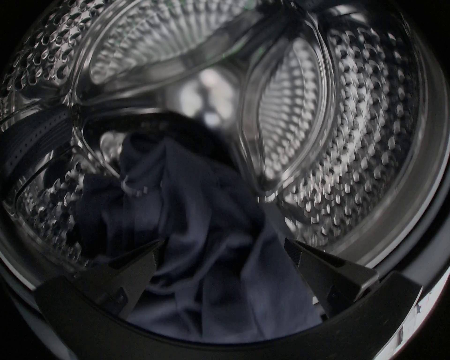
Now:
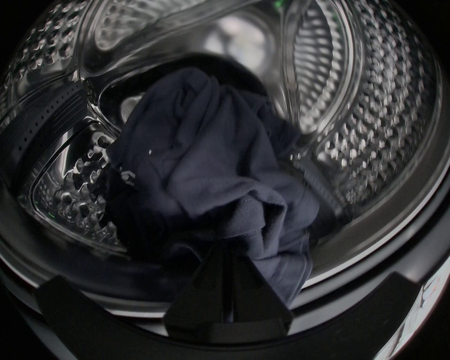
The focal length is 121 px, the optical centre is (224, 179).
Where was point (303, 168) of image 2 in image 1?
[266, 212]
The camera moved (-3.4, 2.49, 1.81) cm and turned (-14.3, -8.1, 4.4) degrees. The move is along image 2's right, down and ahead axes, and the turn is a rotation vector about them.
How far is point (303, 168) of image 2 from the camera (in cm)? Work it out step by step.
Same point in image 1: (266, 212)
Lens distortion: too large to triangulate
Estimated depth ≈ 20.1 cm
